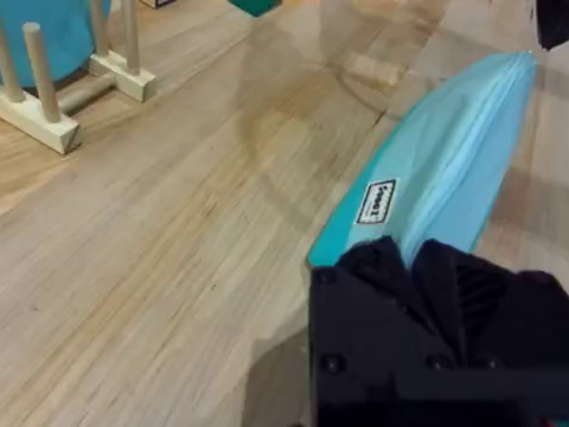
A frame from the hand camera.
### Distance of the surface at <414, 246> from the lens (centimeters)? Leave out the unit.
18.5

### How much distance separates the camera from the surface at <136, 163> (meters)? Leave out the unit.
0.269

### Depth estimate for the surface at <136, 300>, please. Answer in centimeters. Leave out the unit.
21.7

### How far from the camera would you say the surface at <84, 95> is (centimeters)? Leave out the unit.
28.2

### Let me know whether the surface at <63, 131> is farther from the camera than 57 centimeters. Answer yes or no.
No.

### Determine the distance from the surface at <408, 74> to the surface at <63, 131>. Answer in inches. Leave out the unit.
12.0

